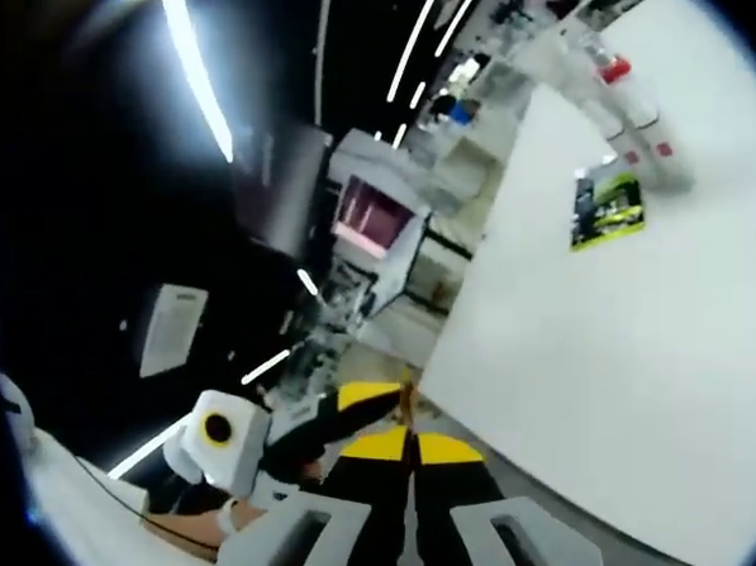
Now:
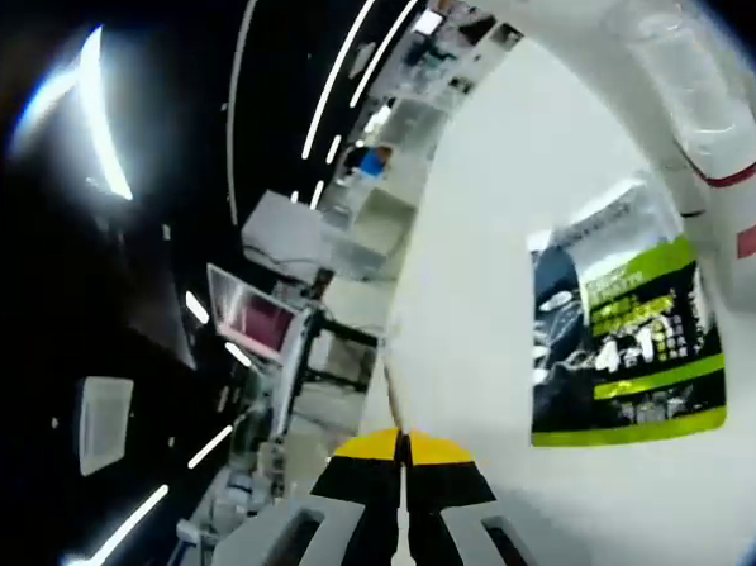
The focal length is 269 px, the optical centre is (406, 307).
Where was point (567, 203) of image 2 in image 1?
[597, 157]
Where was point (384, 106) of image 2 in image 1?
[470, 60]
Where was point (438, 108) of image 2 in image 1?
[525, 72]
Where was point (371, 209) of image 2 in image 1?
[458, 155]
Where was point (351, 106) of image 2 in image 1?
[436, 56]
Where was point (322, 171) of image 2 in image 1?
[405, 115]
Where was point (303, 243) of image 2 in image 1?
[386, 180]
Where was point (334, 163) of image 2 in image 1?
[418, 109]
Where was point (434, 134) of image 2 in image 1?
[523, 96]
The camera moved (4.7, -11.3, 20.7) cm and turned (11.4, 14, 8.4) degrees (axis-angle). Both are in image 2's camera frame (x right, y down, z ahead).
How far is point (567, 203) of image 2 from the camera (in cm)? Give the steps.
Match in image 1: (597, 157)
Lens distortion: too large to triangulate
Depth: about 17.7 cm
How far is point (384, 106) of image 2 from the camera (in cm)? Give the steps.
Match in image 1: (470, 60)
Lens distortion: too large to triangulate
Depth: about 391.9 cm
